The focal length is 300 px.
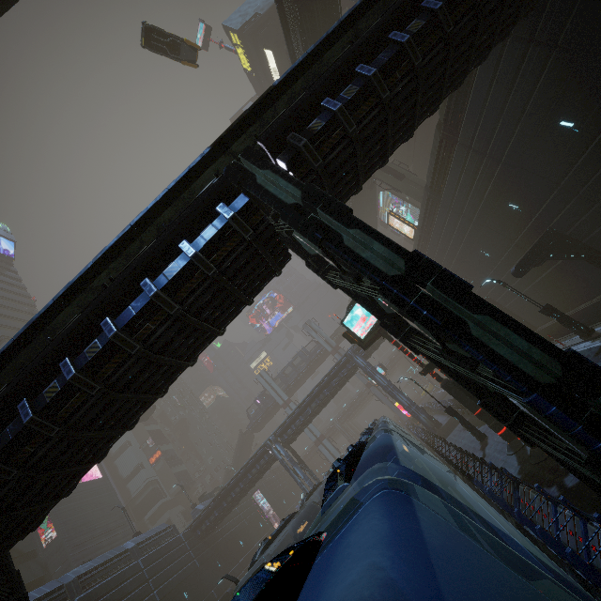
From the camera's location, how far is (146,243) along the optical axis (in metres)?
7.92

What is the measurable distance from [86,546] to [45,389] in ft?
141

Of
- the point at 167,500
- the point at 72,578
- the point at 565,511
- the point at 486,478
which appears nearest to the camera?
the point at 565,511

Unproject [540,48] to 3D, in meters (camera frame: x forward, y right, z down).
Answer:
(12.12, 9.68, -10.17)

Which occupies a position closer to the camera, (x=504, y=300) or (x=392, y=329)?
(x=392, y=329)

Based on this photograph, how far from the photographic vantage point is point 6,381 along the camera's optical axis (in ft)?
24.8

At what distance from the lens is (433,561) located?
290cm

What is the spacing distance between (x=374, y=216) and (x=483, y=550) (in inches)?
1764

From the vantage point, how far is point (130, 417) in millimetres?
8992

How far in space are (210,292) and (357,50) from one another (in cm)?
762

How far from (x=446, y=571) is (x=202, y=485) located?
9327 centimetres

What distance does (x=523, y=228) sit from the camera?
20281 mm

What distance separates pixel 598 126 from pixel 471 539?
1784 cm

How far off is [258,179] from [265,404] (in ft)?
191

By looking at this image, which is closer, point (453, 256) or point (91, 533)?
point (453, 256)

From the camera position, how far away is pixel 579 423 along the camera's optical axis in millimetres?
4457

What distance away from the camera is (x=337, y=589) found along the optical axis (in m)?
3.02

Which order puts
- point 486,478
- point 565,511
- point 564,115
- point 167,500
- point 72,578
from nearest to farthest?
point 565,511, point 486,478, point 564,115, point 72,578, point 167,500

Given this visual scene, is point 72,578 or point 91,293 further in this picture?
point 72,578

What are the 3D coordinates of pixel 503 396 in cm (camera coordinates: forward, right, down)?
(702, 475, 225)

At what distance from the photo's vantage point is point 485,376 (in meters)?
5.91

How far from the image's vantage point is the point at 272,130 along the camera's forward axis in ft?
25.8

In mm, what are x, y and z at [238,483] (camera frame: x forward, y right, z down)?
(33844, -6927, 20571)
